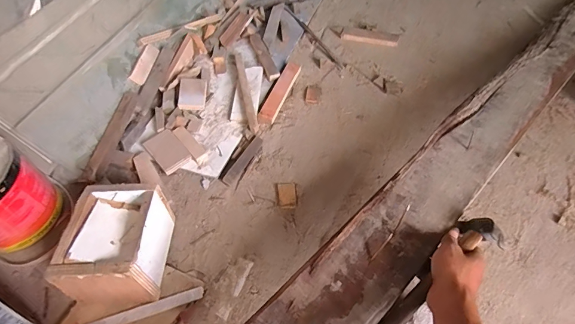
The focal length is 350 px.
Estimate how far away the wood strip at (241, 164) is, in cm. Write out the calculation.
Endpoints: (261, 138), (226, 184)
Physical size ≈ 11.8 cm
Size in pixels = √((261 − 226)² + (184 − 138)²) = 58 px
Distance = focal length × physical size / size in pixels = 350 × 11.8 / 58 = 71.2 cm
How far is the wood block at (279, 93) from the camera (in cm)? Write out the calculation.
Endpoints: (295, 63), (262, 124)
Physical size ≈ 16.3 cm
Size in pixels = √((295 − 262)² + (124 − 63)²) = 69 px
Distance = focal length × physical size / size in pixels = 350 × 16.3 / 69 = 82.7 cm
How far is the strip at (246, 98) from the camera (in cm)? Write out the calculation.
Endpoints: (234, 52), (256, 133)
Physical size ≈ 19.4 cm
Size in pixels = √((256 − 234)² + (133 − 52)²) = 84 px
Distance = focal length × physical size / size in pixels = 350 × 19.4 / 84 = 80.8 cm
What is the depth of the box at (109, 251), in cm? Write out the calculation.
Endpoints: (57, 244), (170, 243)
Physical size ≈ 18.3 cm
Size in pixels = √((170 − 57)² + (244 − 243)²) = 113 px
Distance = focal length × physical size / size in pixels = 350 × 18.3 / 113 = 56.7 cm
